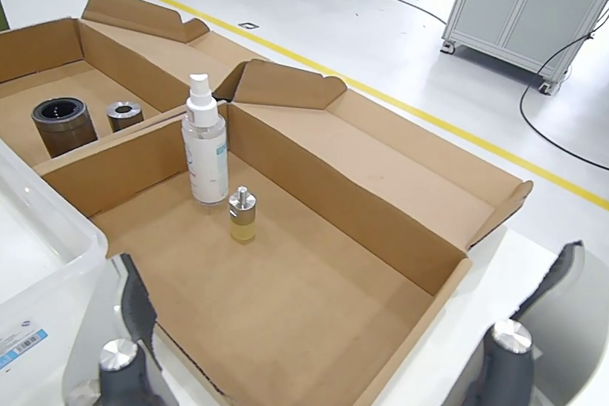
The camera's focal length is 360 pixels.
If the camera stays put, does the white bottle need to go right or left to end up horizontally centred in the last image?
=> Right.
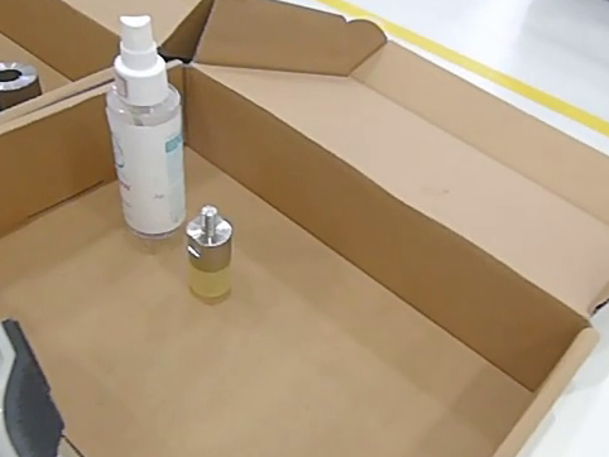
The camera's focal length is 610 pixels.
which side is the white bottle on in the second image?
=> Left.
